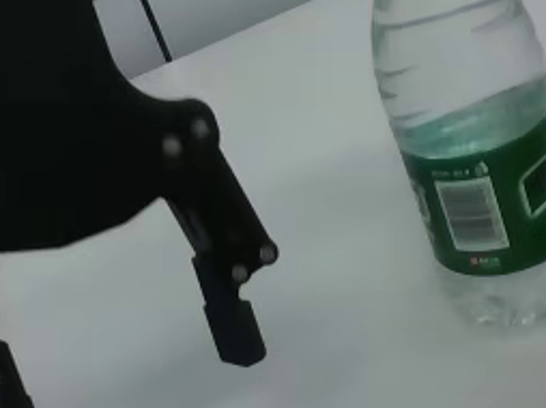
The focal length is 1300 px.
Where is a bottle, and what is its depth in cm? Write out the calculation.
Position in the image: (461, 76)
Opposite edges: (390, 118), (545, 66)
Size in pixels = √((545 - 390)² + (118 - 66)²) = 163 px
True size ≈ 5.7 cm
Distance = focal length · true size / size in pixels = 1300 · 5.7 / 163 = 45.5 cm
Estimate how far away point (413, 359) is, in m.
0.509
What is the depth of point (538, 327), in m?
0.499
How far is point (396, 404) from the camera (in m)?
0.488
